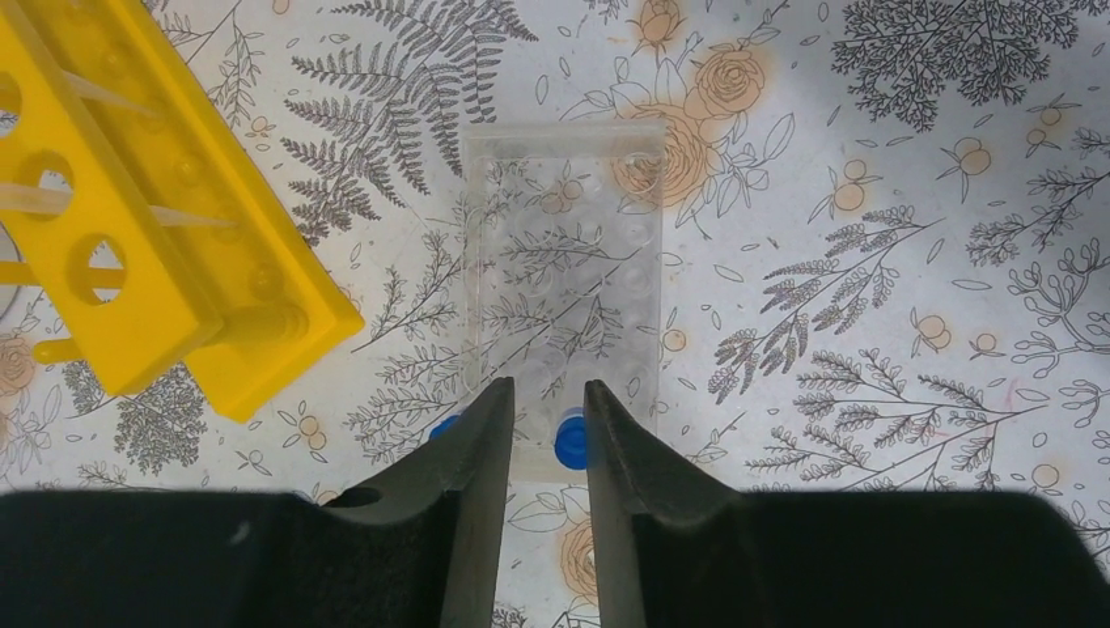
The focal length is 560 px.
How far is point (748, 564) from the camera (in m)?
0.04
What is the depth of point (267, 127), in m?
0.26
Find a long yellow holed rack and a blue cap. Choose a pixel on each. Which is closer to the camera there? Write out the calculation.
Long yellow holed rack: pixel (255, 313), depth ≈ 20.9 cm
Blue cap: pixel (572, 431), depth ≈ 15.8 cm
Compare the depths: 15.8 < 20.9
Closer to the camera: blue cap
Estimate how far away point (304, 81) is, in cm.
25.7
